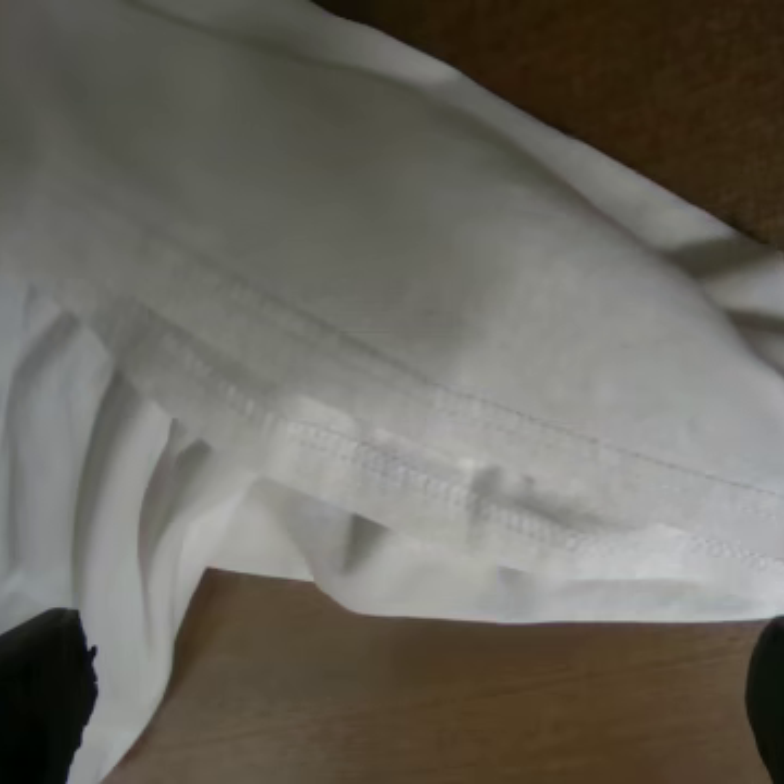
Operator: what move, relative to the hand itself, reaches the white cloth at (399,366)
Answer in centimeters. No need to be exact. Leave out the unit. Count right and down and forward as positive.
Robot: (-1, +0, +9)
